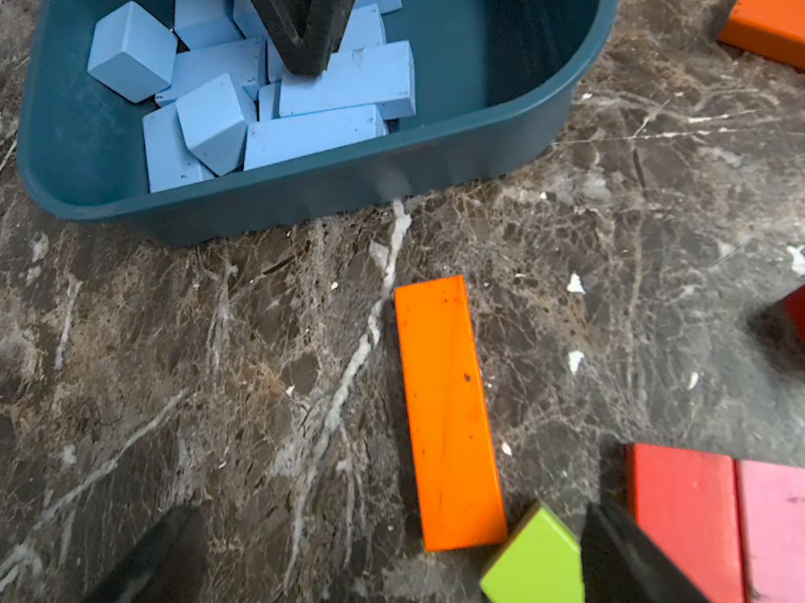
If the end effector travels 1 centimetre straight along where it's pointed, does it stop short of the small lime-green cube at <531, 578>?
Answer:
Yep
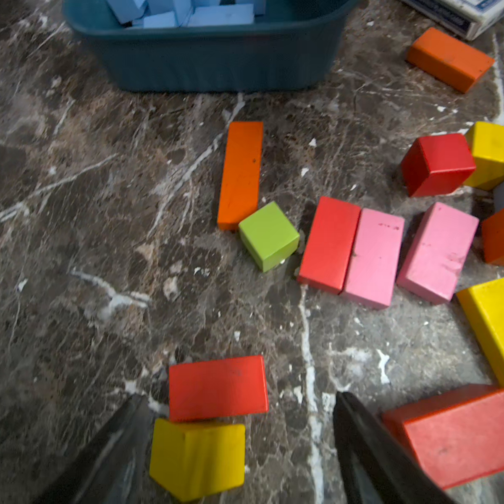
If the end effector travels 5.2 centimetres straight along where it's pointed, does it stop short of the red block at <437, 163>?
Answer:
Yep
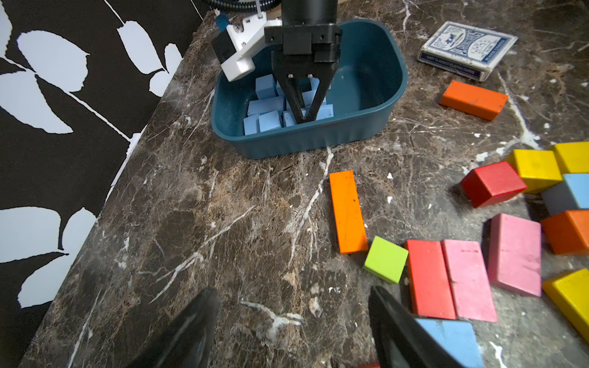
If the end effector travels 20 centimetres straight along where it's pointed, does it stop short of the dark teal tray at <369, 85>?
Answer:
Yep
